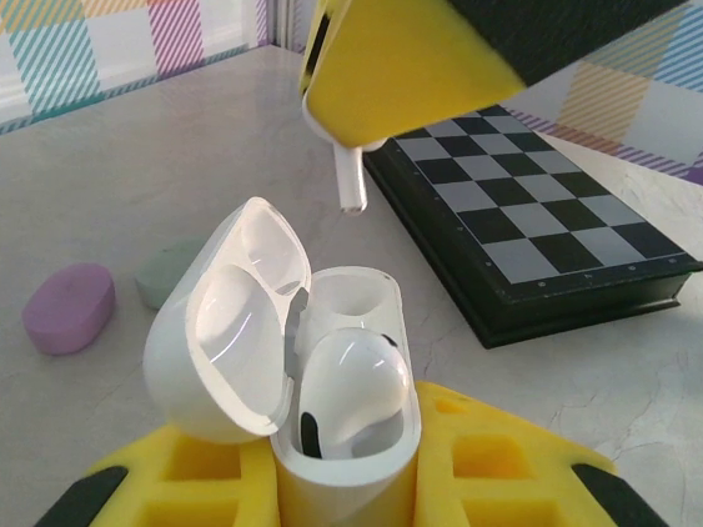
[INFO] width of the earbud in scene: 1.4 centimetres.
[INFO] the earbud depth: 6.4 centimetres.
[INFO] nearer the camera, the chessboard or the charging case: The charging case.
